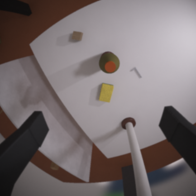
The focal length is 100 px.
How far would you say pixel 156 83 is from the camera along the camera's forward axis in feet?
1.583

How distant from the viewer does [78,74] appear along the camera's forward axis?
490 mm

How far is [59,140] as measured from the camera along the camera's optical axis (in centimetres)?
65.1

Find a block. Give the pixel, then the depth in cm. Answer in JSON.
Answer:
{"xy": [77, 35], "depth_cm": 37.1}

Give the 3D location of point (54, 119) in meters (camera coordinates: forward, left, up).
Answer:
(0.702, 0.316, -0.159)

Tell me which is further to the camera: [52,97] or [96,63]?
[52,97]

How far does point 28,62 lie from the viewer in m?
0.611

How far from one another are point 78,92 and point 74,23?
338mm

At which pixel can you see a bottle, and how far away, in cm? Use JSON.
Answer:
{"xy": [109, 64], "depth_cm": 26.9}

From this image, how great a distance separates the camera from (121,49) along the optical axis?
1.383 feet

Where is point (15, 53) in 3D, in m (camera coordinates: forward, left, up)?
(1.287, 1.446, 0.731)

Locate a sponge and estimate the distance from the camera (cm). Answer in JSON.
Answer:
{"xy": [106, 92], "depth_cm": 49.4}

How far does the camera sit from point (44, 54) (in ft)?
1.462

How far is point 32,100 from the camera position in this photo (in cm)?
56.5

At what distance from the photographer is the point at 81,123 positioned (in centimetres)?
63.7

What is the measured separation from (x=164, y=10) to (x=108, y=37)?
0.328 meters

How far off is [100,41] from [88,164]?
966 mm

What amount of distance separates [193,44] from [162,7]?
275 mm

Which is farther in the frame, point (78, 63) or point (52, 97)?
point (52, 97)

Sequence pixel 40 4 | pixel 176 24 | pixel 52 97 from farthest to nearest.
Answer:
pixel 40 4
pixel 52 97
pixel 176 24

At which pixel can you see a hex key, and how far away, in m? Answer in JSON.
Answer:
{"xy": [137, 71], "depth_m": 0.457}
